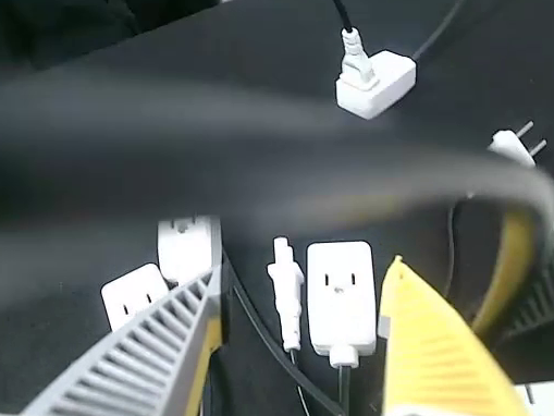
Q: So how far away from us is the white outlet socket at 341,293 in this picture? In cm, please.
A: 22.4 centimetres
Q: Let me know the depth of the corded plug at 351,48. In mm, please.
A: 285 millimetres
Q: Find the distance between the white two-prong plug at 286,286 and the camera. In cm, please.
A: 23.3 centimetres
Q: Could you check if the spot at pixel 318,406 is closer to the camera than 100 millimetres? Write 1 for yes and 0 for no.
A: 0
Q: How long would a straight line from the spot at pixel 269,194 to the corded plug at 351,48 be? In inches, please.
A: 3.8 inches
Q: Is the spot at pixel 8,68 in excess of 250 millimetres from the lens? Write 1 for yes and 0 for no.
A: 1
